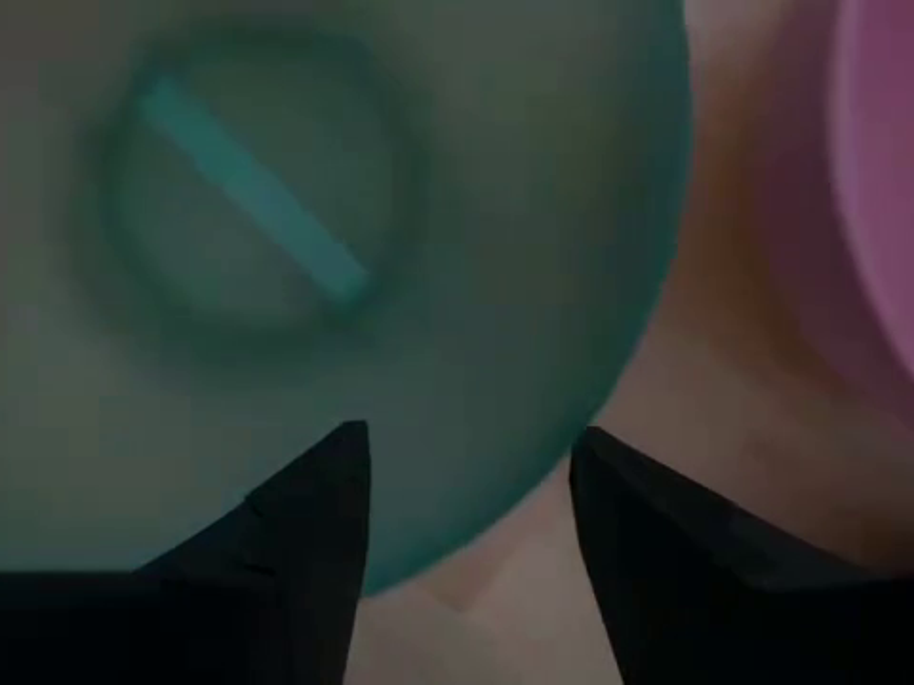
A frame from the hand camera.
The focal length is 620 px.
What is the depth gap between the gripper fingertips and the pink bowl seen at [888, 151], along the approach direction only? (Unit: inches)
Roughly 2.2 inches ahead of the tips.
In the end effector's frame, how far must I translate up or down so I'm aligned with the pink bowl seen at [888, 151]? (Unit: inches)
Shift 1.9 inches up.
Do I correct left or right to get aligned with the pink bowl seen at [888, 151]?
Right!
